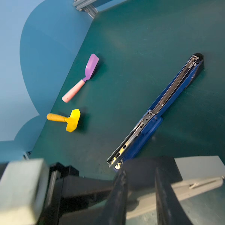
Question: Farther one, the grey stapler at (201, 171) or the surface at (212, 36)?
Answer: I think the surface at (212, 36).

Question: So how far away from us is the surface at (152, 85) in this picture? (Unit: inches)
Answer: Maybe 11.5 in.

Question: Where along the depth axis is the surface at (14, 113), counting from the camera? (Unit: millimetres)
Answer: Maybe 620 mm.

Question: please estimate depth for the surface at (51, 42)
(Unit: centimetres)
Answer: Somewhere near 62.5 cm.

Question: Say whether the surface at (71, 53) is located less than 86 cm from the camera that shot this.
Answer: yes

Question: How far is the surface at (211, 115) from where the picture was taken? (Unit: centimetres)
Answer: Looks like 18.8 cm.

